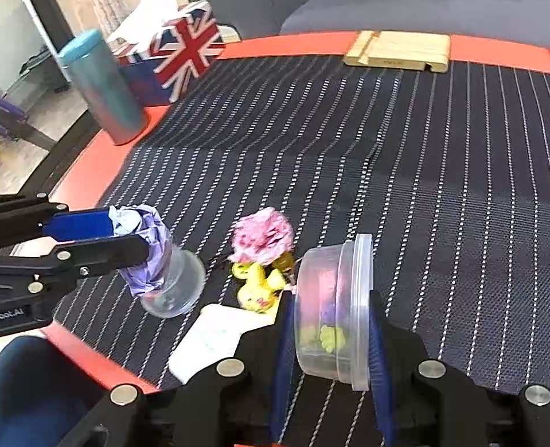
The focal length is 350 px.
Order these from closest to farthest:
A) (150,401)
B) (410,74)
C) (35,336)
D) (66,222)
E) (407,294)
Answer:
1. (150,401)
2. (66,222)
3. (407,294)
4. (35,336)
5. (410,74)

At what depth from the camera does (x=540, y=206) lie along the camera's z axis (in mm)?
217

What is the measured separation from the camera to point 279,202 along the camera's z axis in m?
0.298

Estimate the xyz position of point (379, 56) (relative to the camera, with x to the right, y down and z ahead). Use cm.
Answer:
(12.1, -20.2, 37.9)

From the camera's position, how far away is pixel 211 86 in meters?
0.469

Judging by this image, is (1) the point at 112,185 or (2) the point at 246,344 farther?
(1) the point at 112,185

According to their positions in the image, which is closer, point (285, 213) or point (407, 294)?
point (407, 294)

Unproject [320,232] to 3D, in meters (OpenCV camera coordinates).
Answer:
(0.035, 0.007, 0.270)

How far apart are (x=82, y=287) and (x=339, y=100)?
1.095 ft

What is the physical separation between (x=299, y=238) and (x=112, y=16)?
1.410 metres

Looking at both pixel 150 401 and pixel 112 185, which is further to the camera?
pixel 112 185

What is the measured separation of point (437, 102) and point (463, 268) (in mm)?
195

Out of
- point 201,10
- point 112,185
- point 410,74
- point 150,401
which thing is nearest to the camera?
point 150,401

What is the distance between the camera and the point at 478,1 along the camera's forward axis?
0.536m

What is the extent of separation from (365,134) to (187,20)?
336mm

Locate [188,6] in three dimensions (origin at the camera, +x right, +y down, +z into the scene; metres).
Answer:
(-0.151, -0.345, 0.482)

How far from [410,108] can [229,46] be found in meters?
0.361

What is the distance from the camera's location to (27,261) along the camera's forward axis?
0.451ft

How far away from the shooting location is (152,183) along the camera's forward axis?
1.229 ft

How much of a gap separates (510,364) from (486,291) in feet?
0.175

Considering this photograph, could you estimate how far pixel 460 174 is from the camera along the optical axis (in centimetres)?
25.9

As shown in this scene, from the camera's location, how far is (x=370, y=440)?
0.568 ft

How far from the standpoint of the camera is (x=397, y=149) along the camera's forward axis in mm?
299
